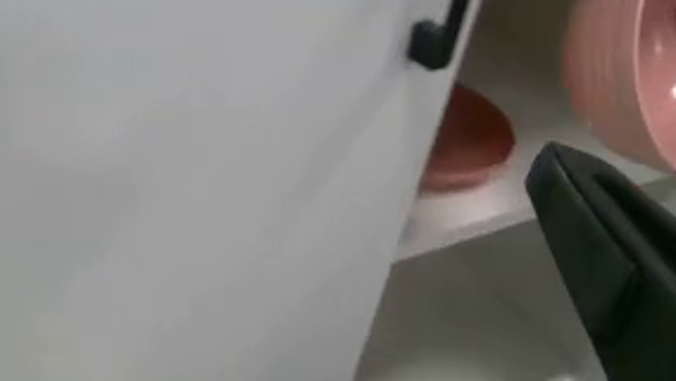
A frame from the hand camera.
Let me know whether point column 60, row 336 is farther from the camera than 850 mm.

No

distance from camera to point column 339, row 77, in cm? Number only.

37

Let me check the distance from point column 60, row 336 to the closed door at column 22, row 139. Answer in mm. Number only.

117

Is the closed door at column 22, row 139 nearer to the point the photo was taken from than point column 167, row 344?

Yes

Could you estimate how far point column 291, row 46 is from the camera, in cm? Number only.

34

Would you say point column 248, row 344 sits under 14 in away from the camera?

No

